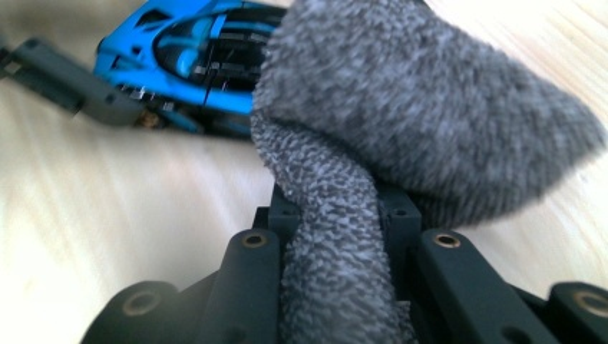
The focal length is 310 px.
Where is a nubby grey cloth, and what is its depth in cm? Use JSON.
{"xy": [423, 108], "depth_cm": 7.4}
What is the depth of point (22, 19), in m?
0.172
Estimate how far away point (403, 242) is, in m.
0.075
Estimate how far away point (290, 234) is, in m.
0.078
